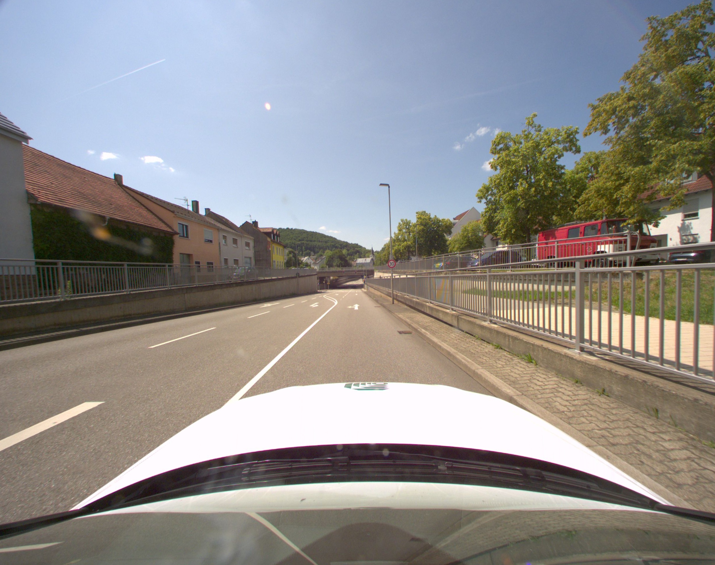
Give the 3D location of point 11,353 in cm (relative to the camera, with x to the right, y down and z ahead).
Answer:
(-855, 174, 652)

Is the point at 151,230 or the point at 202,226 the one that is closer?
the point at 151,230

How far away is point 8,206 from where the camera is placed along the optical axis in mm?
12523

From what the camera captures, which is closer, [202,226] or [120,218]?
[120,218]

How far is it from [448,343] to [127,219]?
23591 mm

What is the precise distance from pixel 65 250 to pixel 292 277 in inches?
1048

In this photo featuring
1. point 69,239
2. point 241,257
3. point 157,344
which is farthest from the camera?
point 241,257

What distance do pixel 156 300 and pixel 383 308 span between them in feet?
39.7

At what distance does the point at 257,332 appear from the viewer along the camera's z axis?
8.84 m

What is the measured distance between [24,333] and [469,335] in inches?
498

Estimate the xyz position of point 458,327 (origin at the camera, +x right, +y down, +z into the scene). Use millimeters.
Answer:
(2696, 1281, 7522)

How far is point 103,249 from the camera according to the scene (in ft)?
56.0

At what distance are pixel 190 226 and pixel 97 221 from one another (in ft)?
34.8

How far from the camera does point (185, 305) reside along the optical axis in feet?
50.1

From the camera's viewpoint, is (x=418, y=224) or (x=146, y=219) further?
(x=418, y=224)

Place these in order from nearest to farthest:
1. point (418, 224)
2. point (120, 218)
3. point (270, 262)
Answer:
point (120, 218) → point (418, 224) → point (270, 262)

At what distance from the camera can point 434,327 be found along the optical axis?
818 centimetres

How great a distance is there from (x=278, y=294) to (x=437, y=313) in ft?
89.7

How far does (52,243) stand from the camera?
45.9 feet

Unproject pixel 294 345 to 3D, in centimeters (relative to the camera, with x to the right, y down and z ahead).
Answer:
(-174, 163, 683)

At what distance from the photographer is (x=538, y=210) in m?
16.1

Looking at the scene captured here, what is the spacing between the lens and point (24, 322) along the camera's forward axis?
784 centimetres

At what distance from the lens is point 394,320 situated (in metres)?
11.0
